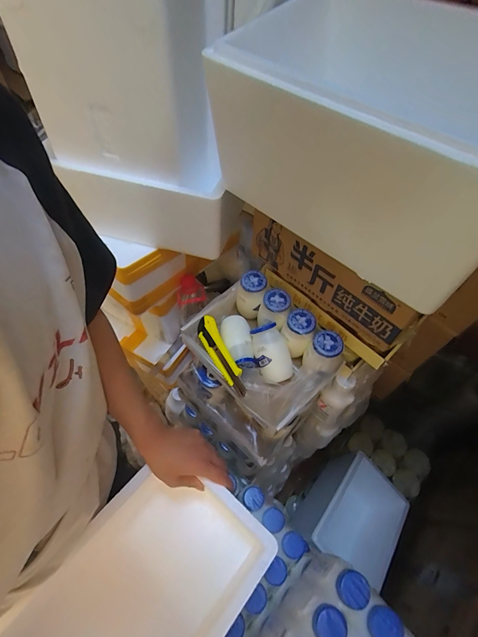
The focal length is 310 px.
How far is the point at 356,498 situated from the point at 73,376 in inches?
42.56

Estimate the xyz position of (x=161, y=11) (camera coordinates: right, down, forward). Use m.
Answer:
(-0.082, -0.326, 0.334)

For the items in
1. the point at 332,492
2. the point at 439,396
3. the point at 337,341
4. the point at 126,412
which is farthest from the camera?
the point at 439,396

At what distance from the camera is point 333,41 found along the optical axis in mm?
458

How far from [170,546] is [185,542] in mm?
26

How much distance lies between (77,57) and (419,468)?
133.4cm

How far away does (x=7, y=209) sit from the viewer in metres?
0.207

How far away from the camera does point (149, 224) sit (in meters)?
0.544

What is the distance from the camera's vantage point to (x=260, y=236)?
1.696 feet

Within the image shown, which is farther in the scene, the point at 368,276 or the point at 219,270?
the point at 219,270

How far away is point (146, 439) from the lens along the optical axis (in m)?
0.453

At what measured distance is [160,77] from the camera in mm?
382

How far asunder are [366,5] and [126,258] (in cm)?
48.6

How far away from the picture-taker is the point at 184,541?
0.562m

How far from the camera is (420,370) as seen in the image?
52.18 inches

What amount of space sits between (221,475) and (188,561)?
0.666 ft

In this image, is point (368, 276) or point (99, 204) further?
point (99, 204)

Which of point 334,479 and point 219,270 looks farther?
point 334,479

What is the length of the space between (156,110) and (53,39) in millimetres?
130

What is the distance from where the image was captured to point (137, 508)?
0.570 metres

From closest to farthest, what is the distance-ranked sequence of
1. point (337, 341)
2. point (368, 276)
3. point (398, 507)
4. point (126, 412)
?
point (368, 276), point (126, 412), point (337, 341), point (398, 507)

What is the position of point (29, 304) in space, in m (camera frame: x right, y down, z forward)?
(-0.150, -0.010, 0.226)

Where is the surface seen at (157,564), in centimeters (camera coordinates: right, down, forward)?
(-13.9, 42.3, 54.0)
